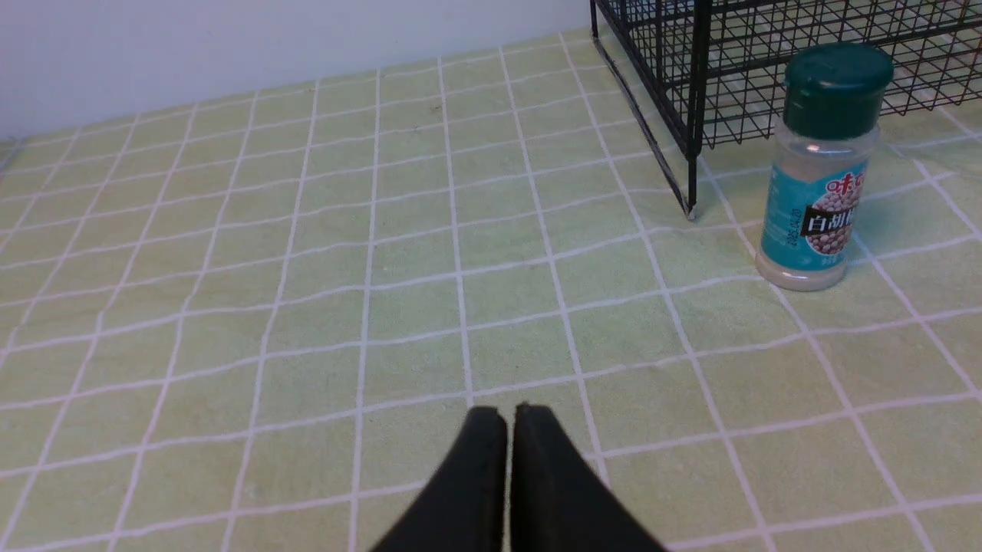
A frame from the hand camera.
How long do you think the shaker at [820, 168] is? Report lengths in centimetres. 10.8 centimetres
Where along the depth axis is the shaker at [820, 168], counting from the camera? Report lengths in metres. 0.278 metres
